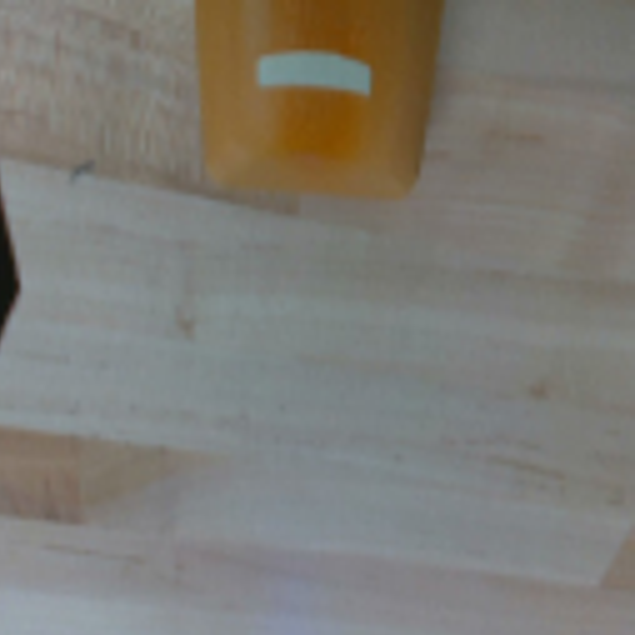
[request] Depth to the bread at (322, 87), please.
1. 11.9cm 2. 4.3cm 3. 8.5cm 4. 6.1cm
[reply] 1.
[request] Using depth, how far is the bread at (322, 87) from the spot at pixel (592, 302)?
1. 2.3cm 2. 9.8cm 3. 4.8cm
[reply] 2.
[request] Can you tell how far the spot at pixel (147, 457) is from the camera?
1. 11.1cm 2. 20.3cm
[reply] 2.
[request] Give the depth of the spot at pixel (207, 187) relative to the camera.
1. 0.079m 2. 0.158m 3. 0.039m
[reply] 2.
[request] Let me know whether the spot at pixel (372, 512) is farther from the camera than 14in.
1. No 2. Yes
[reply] 1.
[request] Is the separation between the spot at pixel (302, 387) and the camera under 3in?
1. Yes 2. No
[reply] 2.
